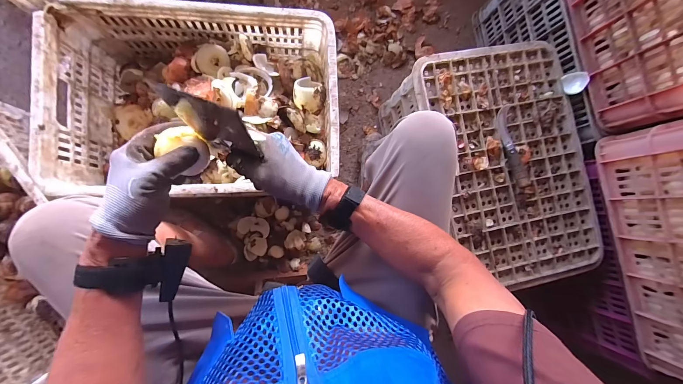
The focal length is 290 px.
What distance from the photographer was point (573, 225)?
2.077 feet

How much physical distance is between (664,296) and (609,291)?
11.0 cm

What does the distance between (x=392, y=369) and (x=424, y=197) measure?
237 mm

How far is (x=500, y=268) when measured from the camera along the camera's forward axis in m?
0.61

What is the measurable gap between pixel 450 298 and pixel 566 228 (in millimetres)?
503

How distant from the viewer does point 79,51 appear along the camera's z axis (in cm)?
57.9

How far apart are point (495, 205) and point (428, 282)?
1.139ft

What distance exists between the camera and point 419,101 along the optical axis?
0.61 m

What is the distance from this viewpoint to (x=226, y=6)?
546 millimetres

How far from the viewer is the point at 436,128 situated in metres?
0.40

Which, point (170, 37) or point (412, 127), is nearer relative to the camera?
point (412, 127)

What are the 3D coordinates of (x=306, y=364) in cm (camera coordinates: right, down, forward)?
(-3.0, 15.0, 24.9)

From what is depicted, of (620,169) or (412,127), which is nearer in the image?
(412,127)

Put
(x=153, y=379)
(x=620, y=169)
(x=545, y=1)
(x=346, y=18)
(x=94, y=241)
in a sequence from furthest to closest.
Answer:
(x=346, y=18), (x=545, y=1), (x=620, y=169), (x=153, y=379), (x=94, y=241)

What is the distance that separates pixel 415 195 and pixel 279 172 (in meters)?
0.19

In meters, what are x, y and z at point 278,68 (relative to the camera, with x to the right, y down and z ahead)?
(-0.143, -0.280, 0.647)

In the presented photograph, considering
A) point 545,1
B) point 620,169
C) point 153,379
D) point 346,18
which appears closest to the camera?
point 153,379

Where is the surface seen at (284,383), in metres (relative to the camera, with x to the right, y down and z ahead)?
(-0.047, 0.156, 0.234)

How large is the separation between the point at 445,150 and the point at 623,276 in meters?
0.55

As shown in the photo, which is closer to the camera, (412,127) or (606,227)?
(412,127)

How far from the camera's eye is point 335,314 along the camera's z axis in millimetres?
301

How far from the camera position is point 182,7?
53.6 centimetres

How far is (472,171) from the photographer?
1.998ft
